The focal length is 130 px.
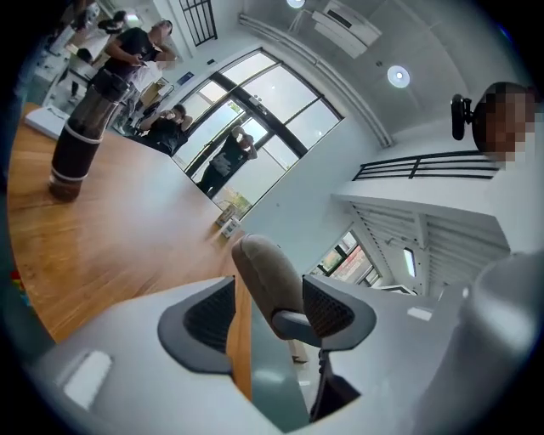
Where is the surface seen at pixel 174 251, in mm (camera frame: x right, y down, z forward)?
(-271, 102, 299)

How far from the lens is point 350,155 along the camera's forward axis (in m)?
2.88

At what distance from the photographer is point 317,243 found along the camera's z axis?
3.09 m

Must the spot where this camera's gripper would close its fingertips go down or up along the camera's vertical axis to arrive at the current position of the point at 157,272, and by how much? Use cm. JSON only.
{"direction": "down", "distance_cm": 7.4}

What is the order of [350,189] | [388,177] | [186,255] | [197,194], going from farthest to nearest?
[350,189] > [388,177] > [197,194] > [186,255]

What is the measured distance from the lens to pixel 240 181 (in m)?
3.01

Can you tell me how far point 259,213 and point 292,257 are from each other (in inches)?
53.23

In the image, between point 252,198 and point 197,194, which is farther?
point 252,198

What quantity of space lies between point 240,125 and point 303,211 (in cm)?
258.9

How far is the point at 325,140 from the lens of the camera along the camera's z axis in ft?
9.17

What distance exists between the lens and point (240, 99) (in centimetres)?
252.1

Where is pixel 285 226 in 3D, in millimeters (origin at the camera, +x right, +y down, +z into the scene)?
(301, 280, 2945)

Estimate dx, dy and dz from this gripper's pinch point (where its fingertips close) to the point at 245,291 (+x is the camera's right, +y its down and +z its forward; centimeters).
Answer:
(-9.9, 21.0, 28.1)

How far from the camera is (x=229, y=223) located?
63.9 cm

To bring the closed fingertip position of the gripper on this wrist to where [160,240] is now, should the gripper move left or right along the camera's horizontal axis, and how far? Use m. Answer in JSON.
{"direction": "left", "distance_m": 0.313}

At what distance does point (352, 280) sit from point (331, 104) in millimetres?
5410

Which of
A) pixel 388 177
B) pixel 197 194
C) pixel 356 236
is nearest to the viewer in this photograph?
pixel 197 194

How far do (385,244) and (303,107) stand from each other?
4259mm

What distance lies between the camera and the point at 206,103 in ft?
8.02

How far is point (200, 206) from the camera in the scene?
2.191ft

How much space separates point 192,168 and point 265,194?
1927 mm

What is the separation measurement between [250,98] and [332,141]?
2.36 meters

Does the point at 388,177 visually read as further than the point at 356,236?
No

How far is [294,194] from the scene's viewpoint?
113.66 inches

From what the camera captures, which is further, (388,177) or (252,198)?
(252,198)

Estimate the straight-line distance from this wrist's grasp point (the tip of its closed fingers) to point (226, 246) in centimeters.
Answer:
50.8

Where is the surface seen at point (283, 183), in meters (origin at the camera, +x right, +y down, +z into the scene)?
(0.255, -0.692, 2.845)
